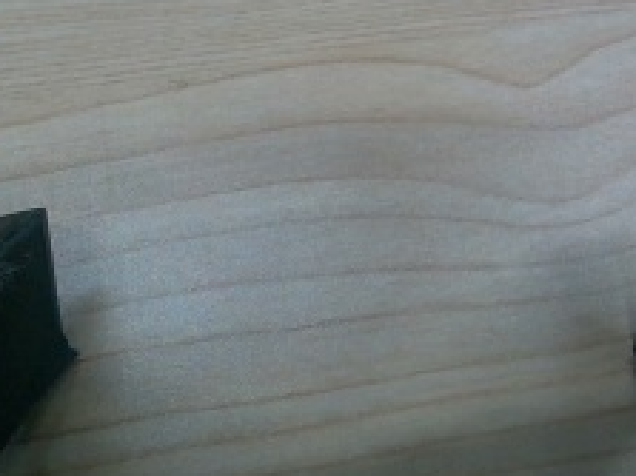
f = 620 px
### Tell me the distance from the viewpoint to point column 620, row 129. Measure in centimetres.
11.8 centimetres.

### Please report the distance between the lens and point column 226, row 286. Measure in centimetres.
10.3 centimetres.

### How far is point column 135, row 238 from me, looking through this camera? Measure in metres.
0.106 metres.

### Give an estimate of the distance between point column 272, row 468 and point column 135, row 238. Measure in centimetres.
4.4 centimetres.

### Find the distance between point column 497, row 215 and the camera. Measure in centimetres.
11.0 centimetres.

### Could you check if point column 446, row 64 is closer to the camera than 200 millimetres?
Yep.

